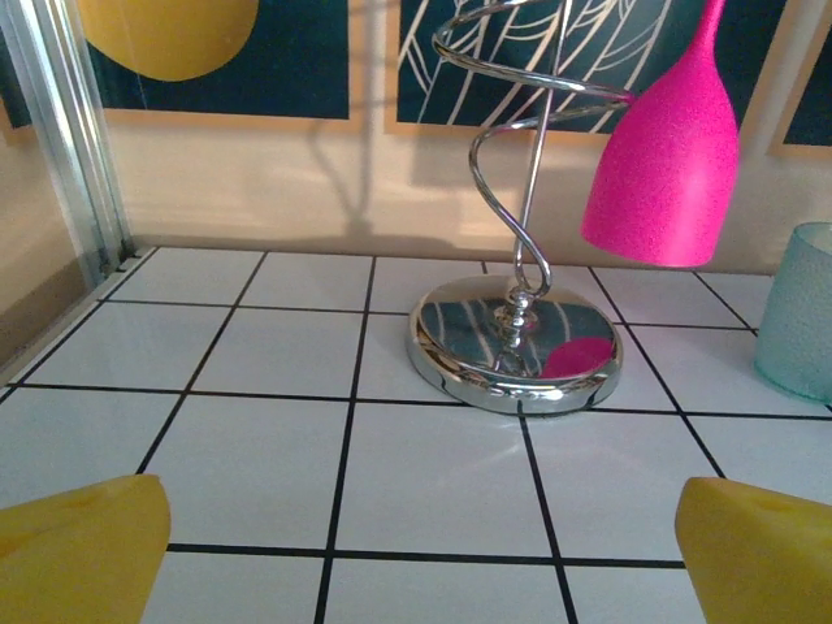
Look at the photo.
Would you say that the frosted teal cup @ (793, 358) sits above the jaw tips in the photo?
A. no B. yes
B.
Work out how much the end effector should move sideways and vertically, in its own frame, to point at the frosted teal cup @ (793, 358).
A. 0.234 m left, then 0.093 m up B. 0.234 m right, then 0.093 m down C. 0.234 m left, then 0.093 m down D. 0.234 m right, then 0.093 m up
B.
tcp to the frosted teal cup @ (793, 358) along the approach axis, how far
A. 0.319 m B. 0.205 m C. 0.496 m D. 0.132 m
B.
